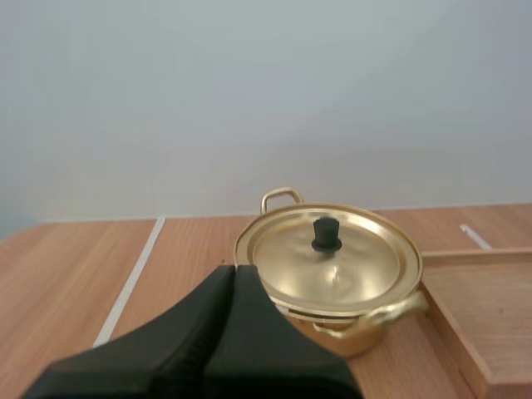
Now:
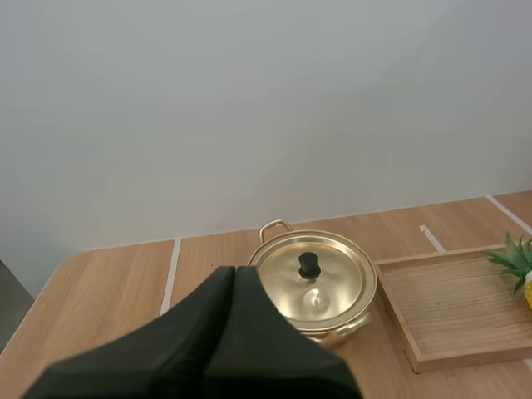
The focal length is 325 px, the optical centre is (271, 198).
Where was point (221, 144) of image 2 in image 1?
[226, 97]
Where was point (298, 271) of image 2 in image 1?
[311, 244]
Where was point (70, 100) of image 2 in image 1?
[48, 19]
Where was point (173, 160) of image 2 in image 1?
[166, 112]
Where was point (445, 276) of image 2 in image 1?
[505, 279]
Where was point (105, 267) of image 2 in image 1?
[67, 240]
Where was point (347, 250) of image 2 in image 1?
[377, 229]
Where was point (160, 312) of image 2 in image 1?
[120, 294]
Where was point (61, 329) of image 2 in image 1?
out of view
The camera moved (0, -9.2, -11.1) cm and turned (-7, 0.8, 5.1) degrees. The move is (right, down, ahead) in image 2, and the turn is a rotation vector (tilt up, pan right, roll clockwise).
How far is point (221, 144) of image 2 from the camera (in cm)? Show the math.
Match in image 1: (226, 97)
Lens distortion: small
With the camera's turn undone = (226, 97) rotated by (7, -0.8, -5.1) degrees = (208, 56)
Shift in y = 56 - 144 = -88 px
Pixels from centre = 56 - 198 = -142 px
Depth = (focal length * move down - pixels from centre * move ahead) / shift = (325 * (-9.2) - (-142) * (-11.1)) / (-88) = (-2990 - 1576.2) / (-88) = -4566.2 / (-88) = 51.9 cm
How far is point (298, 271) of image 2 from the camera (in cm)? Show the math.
Match in image 1: (311, 244)
Lens distortion: small
With the camera's turn undone = (311, 244) rotated by (7, -0.8, -5.1) degrees = (308, 201)
Shift in y = 201 - 271 = -70 px
Pixels from centre = 201 - 198 = 3 px
Depth = (focal length * move down - pixels from centre * move ahead) / shift = (325 * (-9.2) - 3 * (-11.1)) / (-70) = (-2990 - (-33.3)) / (-70) = -2956.7 / (-70) = 42.2 cm
